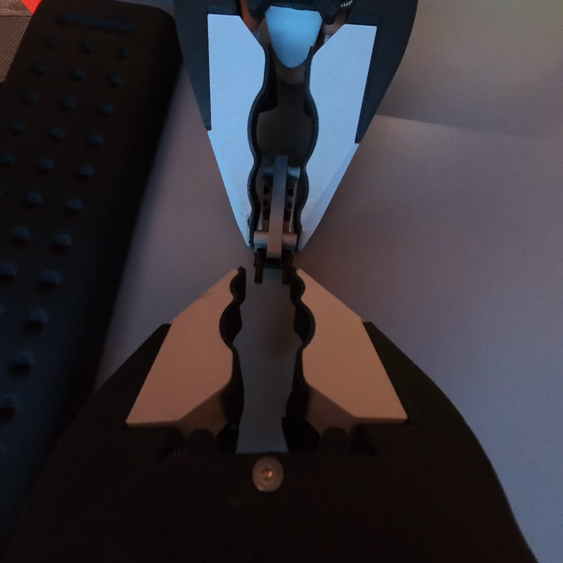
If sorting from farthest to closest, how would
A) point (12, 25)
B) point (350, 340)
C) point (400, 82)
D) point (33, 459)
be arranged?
point (12, 25), point (400, 82), point (33, 459), point (350, 340)

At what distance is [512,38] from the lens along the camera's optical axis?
213 millimetres

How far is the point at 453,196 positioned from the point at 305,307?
0.486 ft

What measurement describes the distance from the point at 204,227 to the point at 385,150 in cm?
13.5

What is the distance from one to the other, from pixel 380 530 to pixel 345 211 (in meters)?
0.162

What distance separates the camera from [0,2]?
1.080 m

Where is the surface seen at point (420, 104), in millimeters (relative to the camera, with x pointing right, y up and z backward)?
(99, 127, -197)

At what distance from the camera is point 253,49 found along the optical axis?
0.114 m

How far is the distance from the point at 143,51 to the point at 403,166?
0.187 meters

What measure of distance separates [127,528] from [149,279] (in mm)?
139

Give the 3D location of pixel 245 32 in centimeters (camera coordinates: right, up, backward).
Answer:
(-1.5, 10.2, -11.2)

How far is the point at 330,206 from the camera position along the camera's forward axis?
6.95 inches

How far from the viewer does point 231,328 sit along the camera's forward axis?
0.335 ft

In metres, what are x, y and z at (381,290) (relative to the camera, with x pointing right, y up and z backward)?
(0.062, -0.006, -0.166)

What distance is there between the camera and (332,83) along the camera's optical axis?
118 mm

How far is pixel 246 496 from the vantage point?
0.149ft

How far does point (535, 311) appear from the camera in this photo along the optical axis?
167 mm

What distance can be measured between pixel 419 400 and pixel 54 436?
170 mm

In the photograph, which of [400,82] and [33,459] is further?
[400,82]

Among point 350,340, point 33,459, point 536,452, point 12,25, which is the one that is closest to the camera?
point 350,340

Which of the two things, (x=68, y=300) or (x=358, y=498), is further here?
(x=68, y=300)

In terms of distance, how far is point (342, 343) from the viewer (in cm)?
8.5

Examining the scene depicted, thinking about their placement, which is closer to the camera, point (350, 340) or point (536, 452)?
point (350, 340)
